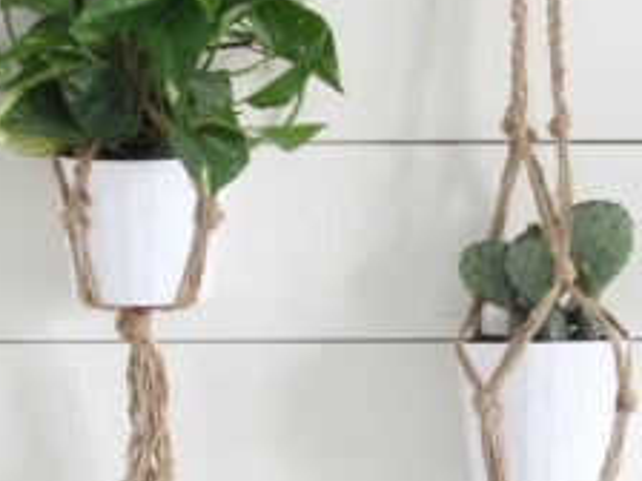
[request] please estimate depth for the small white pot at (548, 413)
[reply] 196.2 centimeters
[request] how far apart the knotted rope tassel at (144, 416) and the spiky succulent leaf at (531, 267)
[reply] 29.0 centimeters
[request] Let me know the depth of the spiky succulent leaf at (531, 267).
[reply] 199.3 centimeters
